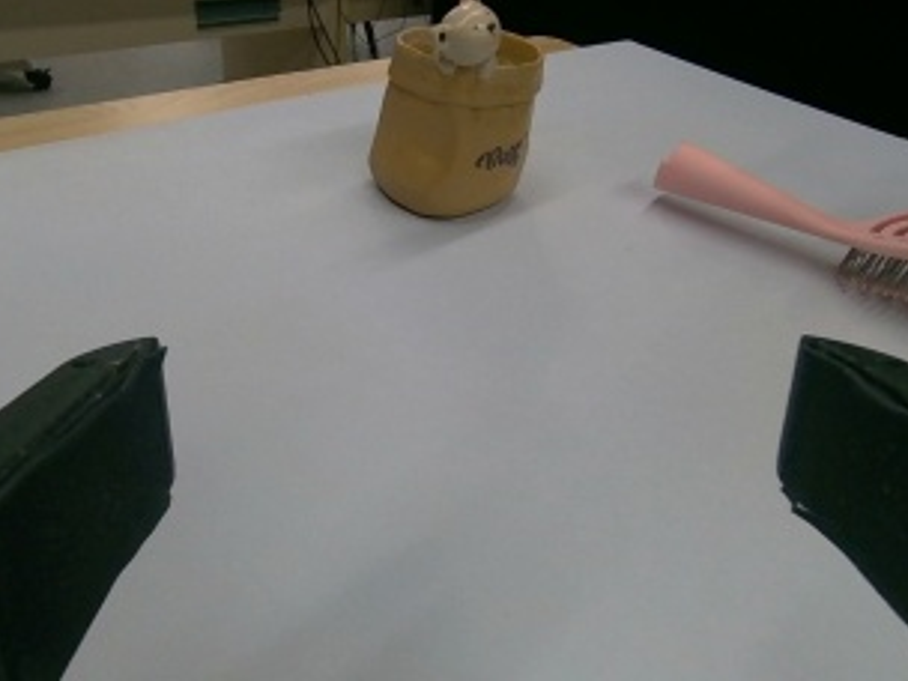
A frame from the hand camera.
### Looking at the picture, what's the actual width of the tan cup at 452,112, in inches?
2.9 in.

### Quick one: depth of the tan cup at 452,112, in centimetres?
30.2 cm.

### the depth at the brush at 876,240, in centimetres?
31.7 cm.

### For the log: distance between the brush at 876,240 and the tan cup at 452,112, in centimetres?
21.9 cm.

